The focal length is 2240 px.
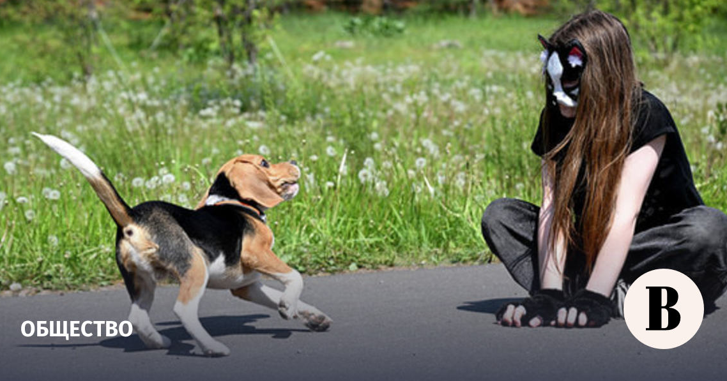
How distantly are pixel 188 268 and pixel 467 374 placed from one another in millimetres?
1019

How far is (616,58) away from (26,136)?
1051 cm

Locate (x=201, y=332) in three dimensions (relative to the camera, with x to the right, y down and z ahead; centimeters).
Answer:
(-57, 50, 782)

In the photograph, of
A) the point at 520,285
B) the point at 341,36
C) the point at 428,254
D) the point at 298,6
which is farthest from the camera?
the point at 298,6

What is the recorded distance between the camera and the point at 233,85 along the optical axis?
2076cm

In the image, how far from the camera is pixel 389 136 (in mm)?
16548

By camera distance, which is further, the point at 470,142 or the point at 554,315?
the point at 470,142

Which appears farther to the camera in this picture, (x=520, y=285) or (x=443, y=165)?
(x=443, y=165)

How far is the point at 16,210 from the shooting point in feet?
41.0

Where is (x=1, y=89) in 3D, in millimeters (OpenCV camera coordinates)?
(-4031, -1131, 24929)

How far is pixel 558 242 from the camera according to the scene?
899 cm

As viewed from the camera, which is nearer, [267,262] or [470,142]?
[267,262]

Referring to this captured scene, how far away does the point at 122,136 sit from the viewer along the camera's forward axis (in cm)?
1524

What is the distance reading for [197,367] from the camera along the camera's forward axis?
7865 mm

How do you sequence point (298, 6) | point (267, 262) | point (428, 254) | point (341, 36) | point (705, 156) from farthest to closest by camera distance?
point (298, 6), point (341, 36), point (705, 156), point (428, 254), point (267, 262)

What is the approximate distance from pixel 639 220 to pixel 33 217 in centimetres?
427

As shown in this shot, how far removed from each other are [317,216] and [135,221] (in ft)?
16.3

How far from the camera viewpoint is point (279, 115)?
54.7 ft

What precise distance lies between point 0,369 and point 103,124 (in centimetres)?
951

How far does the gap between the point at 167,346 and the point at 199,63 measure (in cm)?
1992

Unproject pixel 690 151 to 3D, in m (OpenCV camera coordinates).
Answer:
(2.29, -0.27, 15.70)

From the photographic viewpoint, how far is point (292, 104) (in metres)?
18.3

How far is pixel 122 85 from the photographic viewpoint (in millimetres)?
20869
